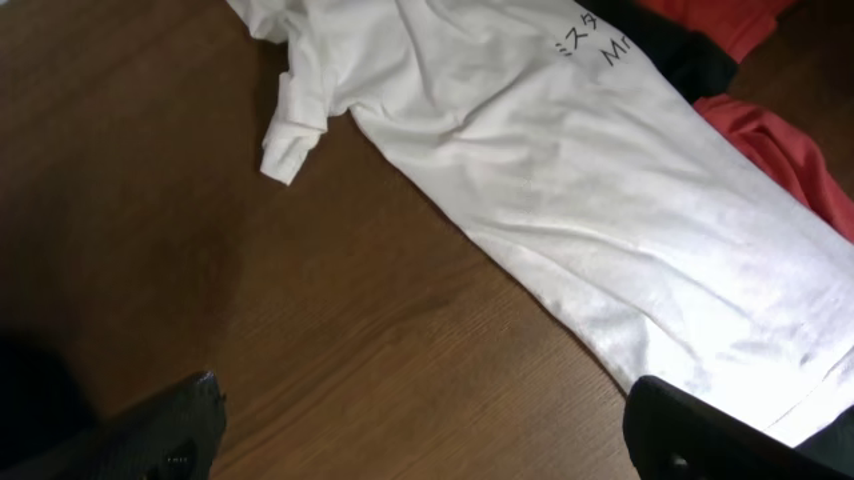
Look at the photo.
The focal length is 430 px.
The black garment at pixel (695, 66) lies to the gripper's right.
The TCP reaches the red garment at pixel (778, 147) after a tool-frame translation of 25.5 cm right, 0.3 cm up and 23.9 cm forward.
To line the gripper up with the white T-shirt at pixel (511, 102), it needs to move 6.1 cm right.
In the gripper frame, the black garment at pixel (695, 66)'s up/down displacement from the approach line is 5.6 cm up.
The approach depth from the fingertips to the white T-shirt is about 25.0 cm.
